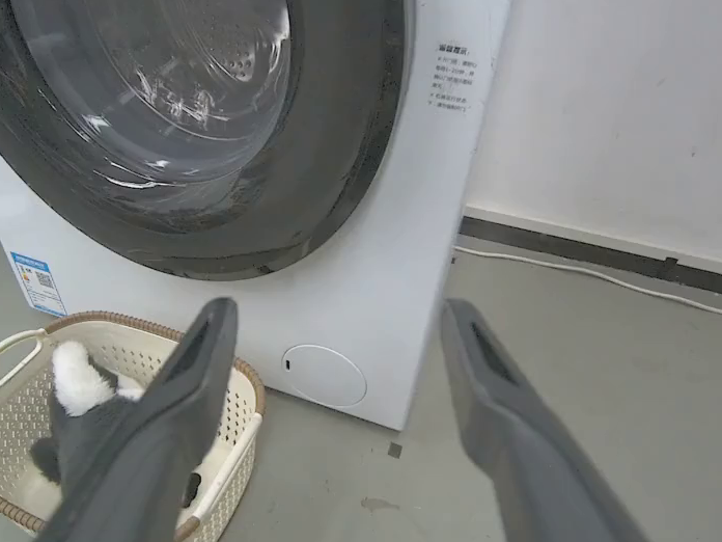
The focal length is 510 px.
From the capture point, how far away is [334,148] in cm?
41.1

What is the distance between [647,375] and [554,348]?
143mm

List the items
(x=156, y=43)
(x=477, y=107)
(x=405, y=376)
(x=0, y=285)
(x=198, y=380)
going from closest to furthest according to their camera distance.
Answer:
1. (x=198, y=380)
2. (x=477, y=107)
3. (x=156, y=43)
4. (x=405, y=376)
5. (x=0, y=285)

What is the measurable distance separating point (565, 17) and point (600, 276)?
1.547 feet

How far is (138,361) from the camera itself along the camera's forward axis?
2.038 ft

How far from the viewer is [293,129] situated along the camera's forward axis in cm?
42.3

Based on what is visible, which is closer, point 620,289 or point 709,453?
point 709,453

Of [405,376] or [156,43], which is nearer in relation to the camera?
[156,43]

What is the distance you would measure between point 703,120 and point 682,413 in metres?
0.459

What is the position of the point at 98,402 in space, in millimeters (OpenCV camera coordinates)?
(-290, 145, 541)

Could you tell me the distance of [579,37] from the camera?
821 millimetres

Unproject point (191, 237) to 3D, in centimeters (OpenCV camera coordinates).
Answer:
(-17.1, -3.5, 50.6)

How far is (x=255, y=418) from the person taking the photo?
50.4 centimetres

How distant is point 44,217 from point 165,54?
0.935 ft

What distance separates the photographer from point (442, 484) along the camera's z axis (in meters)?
0.646

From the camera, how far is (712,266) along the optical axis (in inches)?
37.85

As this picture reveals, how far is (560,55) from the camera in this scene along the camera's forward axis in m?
0.844

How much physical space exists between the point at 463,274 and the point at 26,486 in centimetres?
76.7

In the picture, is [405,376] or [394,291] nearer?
[394,291]

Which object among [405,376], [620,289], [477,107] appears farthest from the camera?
[620,289]

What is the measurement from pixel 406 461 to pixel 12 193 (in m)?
0.613

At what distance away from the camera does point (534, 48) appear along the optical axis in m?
0.848

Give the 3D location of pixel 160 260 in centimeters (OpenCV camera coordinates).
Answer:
(-21.7, -1.2, 54.1)
